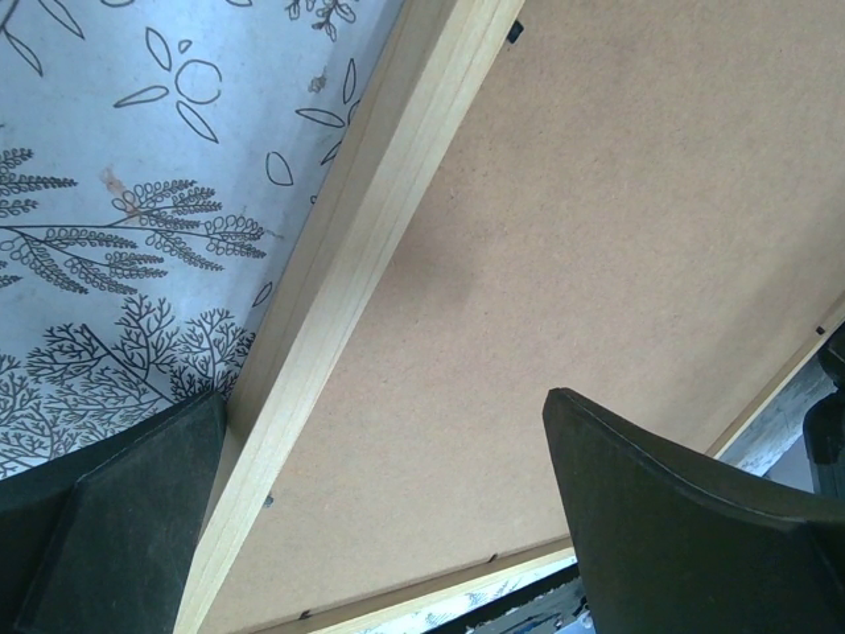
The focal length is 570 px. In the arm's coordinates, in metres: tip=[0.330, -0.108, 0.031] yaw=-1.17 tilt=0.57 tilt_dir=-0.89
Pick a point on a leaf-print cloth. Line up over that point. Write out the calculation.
Leaf-print cloth: pixel (85, 145)
Spot straight below the gripper: (355, 357)
Error right in the image ≈ -0.047 m
Error up in the image ≈ 0.071 m
Image right, in the arm's axes = (cos(yaw), sin(yaw)) = (cos(-1.17), sin(-1.17)) = (0.390, -0.921)
Image up, in the arm's axes = (-sin(yaw), cos(yaw)) = (0.921, 0.390)
Move = error right * image right + error up * image up = -0.047 * (0.390, -0.921) + 0.071 * (0.921, 0.390) = (0.047, 0.071) m
New position = tip + move = (0.330, -0.108) + (0.047, 0.071) = (0.377, -0.037) m
Length of the move = sqrt(0.047^2 + 0.071^2) = 0.085 m
Lined up before the move (within 0.02 m)? 0.085 >= 0.02, so no
